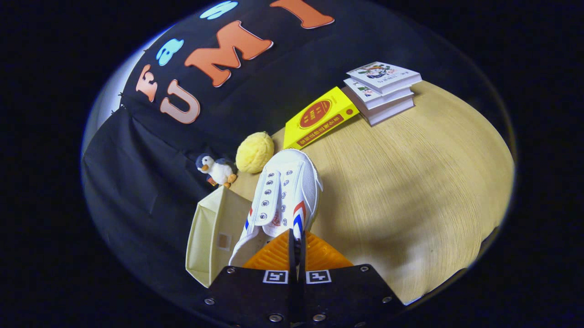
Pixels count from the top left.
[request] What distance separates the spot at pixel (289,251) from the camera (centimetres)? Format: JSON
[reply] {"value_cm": 10.1}
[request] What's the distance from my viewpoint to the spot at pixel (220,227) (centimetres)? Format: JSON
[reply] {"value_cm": 23.5}
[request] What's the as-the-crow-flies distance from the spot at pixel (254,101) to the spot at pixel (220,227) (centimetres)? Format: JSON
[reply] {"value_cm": 61.0}
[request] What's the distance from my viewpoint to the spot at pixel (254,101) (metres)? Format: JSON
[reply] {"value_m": 0.602}
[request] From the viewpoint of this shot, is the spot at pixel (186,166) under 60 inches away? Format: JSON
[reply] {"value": true}
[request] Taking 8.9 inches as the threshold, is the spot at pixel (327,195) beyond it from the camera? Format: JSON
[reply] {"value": true}
